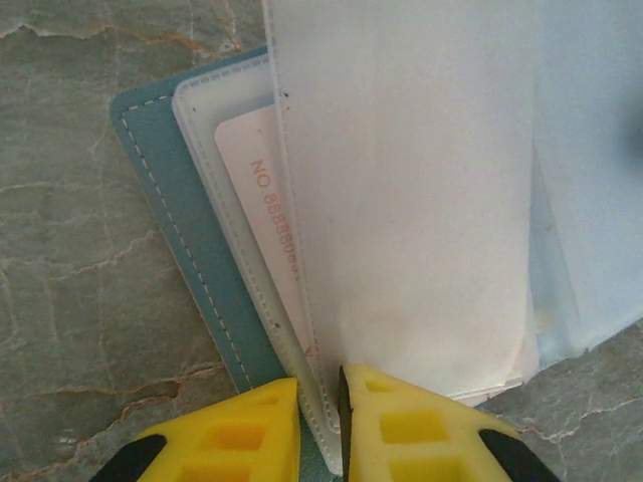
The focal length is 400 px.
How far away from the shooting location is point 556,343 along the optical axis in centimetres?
11.1

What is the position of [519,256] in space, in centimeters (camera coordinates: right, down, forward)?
(5.4, 0.4, 10.4)

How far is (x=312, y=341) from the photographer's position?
0.313 feet

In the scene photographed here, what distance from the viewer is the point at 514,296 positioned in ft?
0.344

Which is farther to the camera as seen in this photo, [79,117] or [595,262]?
[595,262]

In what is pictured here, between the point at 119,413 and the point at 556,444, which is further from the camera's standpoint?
the point at 556,444

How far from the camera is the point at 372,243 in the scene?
0.314ft

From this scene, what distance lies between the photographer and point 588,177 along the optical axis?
0.348 feet

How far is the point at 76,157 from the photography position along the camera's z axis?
85mm

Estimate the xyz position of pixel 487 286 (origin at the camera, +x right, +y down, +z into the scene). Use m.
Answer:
(0.045, 0.012, 0.103)

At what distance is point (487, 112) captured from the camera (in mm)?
98

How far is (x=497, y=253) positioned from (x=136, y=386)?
3.71 inches

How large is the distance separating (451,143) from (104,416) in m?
0.104

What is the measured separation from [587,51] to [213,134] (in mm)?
99

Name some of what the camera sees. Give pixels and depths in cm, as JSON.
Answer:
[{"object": "card holder", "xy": [171, 221], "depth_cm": 8.9}]

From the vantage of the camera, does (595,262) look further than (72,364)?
Yes

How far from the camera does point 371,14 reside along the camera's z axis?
8.9cm

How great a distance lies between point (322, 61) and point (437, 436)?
79 millimetres
